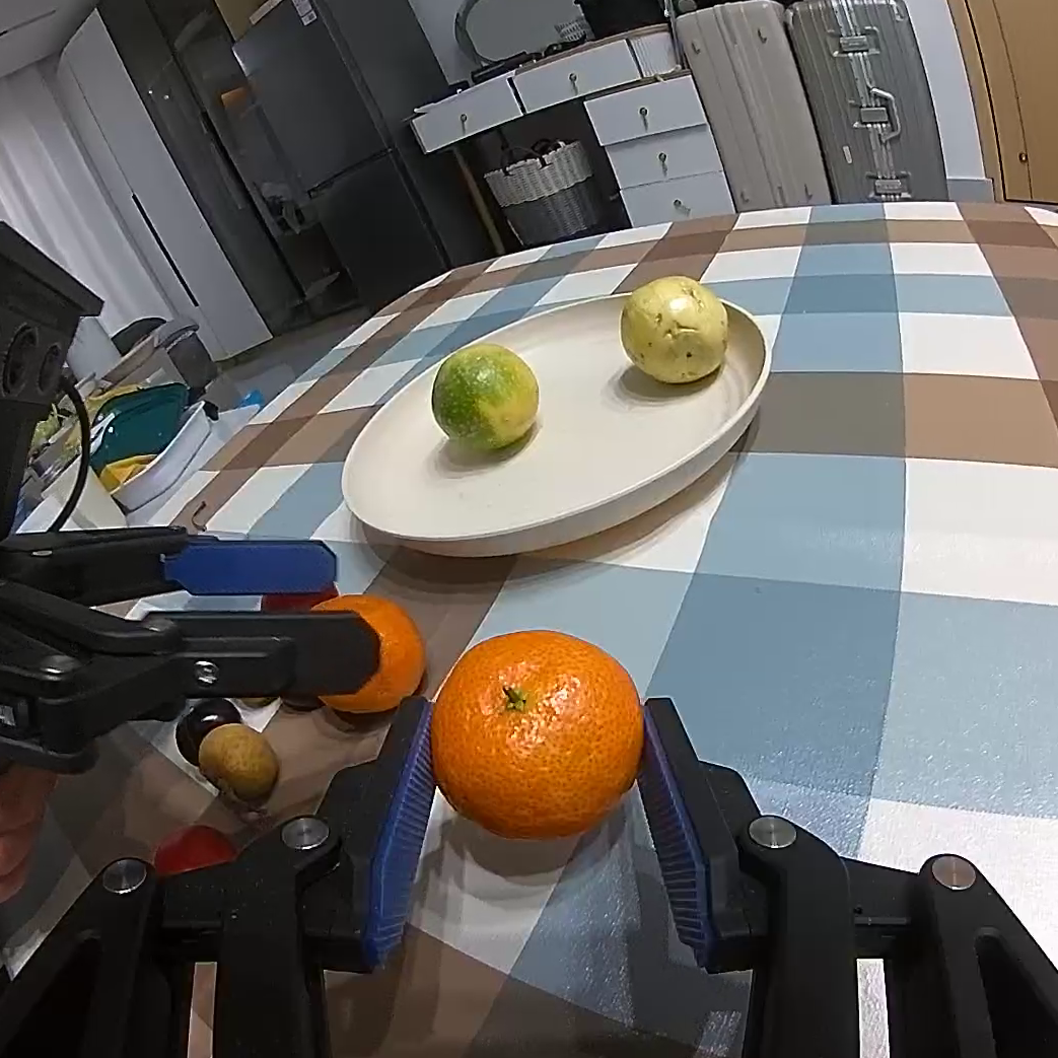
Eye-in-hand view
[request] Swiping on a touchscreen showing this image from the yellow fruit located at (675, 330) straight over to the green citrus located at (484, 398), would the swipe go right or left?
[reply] left
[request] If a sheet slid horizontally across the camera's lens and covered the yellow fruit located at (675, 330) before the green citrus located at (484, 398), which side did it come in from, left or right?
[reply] right
